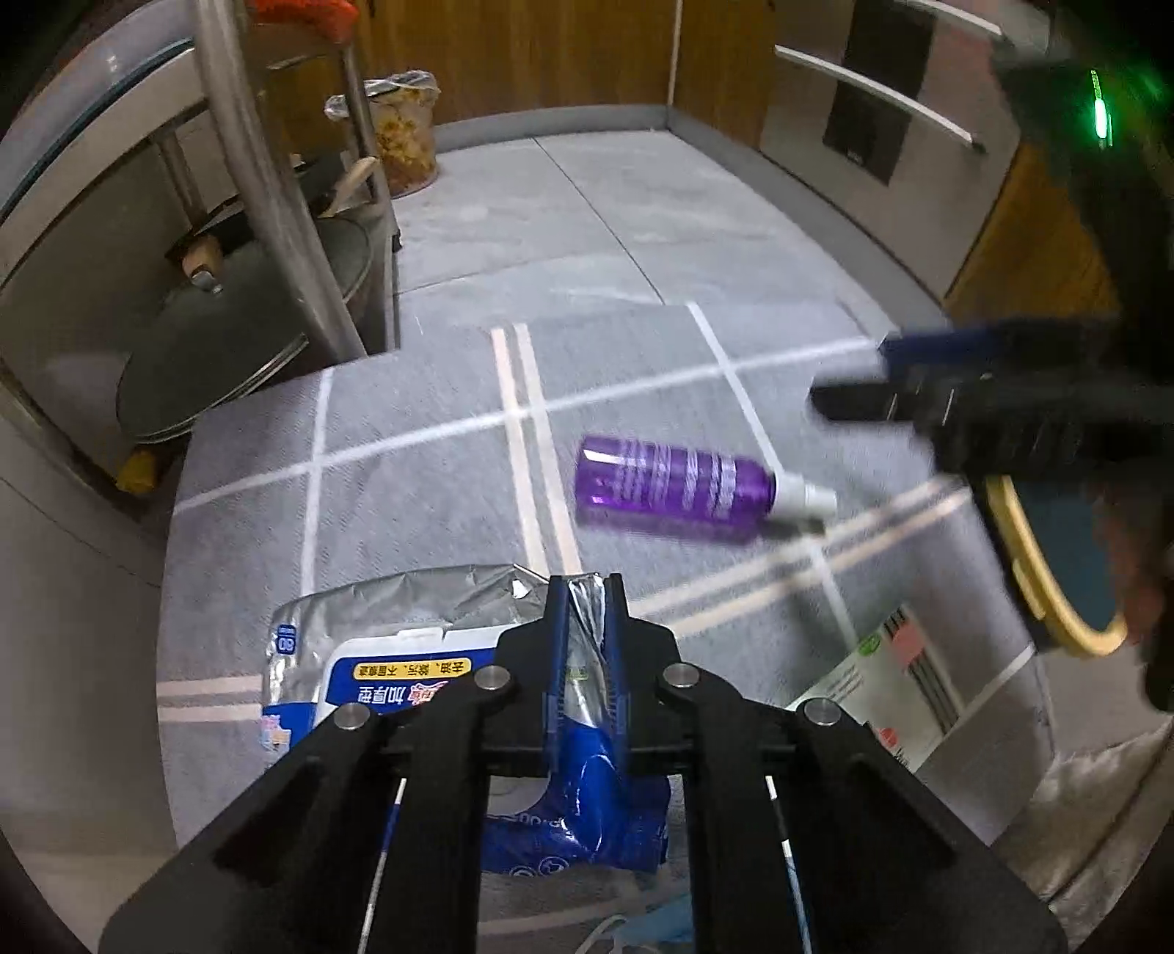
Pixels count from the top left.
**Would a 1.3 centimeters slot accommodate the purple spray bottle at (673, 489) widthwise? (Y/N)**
N

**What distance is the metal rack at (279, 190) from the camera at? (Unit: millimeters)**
173 millimeters

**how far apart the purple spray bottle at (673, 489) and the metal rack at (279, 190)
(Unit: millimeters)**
271 millimeters

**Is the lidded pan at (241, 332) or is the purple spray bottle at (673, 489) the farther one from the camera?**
The lidded pan

